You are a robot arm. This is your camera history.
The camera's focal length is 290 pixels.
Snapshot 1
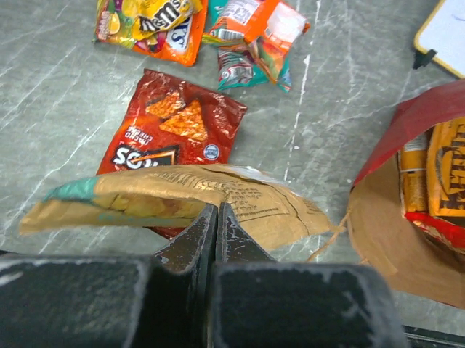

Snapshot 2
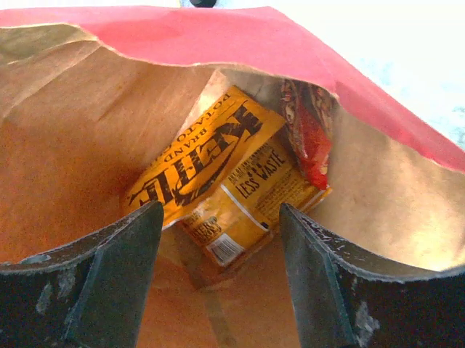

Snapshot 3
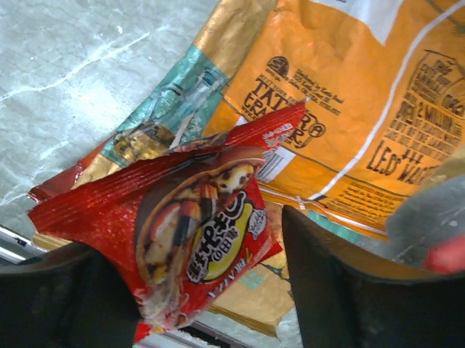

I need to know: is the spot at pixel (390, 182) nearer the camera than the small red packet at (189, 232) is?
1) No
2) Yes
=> 1
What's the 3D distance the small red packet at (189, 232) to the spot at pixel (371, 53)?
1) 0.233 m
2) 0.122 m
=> 2
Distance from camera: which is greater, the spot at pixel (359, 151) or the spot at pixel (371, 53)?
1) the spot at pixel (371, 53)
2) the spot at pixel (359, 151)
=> 2
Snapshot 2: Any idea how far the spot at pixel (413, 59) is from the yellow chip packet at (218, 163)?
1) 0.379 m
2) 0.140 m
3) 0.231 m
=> 3
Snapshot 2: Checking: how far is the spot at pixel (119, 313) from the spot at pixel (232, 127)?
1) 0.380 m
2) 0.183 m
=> 2
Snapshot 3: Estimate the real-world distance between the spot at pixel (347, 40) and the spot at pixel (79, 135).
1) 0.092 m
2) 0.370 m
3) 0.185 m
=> 3
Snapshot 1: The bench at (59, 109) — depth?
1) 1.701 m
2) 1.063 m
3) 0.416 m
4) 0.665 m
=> 3
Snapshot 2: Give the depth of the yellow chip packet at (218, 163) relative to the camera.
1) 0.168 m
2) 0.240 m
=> 2
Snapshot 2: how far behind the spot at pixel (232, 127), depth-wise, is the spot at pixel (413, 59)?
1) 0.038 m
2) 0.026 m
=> 1
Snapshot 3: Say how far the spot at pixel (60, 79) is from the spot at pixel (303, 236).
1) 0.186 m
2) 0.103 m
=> 1
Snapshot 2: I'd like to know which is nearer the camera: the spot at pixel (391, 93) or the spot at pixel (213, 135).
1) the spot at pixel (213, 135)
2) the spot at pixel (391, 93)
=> 1
